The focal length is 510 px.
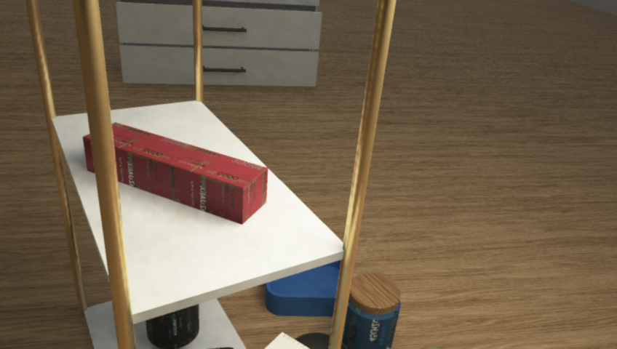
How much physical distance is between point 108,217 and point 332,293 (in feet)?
2.025

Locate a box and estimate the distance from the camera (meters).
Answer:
[186,173], 0.471 meters

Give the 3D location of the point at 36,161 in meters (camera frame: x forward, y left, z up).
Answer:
(1.197, 0.634, 0.030)

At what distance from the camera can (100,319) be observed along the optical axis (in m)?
0.776

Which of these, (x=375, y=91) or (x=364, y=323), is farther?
(x=364, y=323)

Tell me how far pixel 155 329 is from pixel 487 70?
190.4cm

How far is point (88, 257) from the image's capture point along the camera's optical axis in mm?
914

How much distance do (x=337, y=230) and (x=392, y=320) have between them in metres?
0.348

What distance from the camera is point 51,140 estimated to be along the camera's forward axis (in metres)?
0.649

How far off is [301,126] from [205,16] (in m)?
0.492

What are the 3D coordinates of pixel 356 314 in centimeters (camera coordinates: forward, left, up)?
(71.9, -6.7, -19.6)

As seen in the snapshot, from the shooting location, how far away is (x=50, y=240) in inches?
37.27

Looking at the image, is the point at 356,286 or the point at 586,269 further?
the point at 586,269

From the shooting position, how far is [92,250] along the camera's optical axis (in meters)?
0.931

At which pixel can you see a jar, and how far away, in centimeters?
(371, 313), 71.0 centimeters

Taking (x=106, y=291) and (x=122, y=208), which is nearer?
(x=122, y=208)

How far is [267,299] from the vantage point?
0.827 meters

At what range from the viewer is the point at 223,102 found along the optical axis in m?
1.621

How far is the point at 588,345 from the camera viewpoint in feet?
2.713
